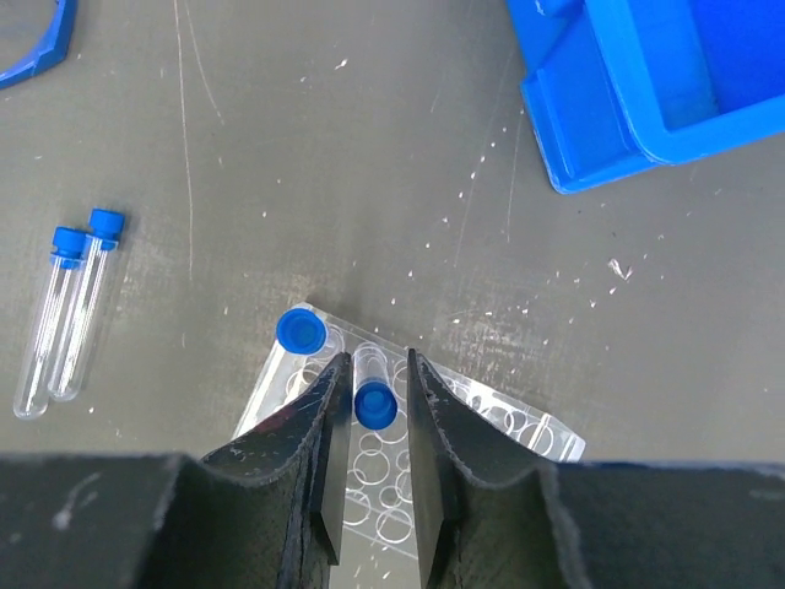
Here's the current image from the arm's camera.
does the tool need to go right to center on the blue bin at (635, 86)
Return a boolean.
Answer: True
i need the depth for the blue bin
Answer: Close to 14 cm.
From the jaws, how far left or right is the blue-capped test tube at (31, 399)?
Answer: Roughly 16 cm to the left.
